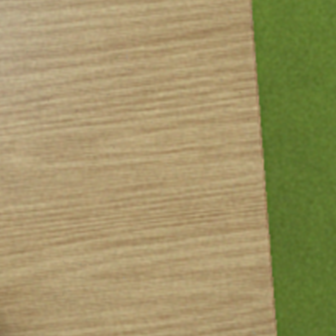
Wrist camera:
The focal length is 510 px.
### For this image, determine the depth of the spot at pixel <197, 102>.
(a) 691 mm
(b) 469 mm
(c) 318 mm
(c) 318 mm

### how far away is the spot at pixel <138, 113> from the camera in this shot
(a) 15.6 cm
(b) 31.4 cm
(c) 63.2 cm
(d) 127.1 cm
(b) 31.4 cm

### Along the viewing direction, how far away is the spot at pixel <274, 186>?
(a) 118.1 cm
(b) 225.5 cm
(a) 118.1 cm

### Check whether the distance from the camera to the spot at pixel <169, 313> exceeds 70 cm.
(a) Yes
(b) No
(b) No

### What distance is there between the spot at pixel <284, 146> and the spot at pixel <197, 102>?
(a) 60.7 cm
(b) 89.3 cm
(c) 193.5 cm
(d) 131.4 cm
(b) 89.3 cm

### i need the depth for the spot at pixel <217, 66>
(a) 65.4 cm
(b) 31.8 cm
(b) 31.8 cm

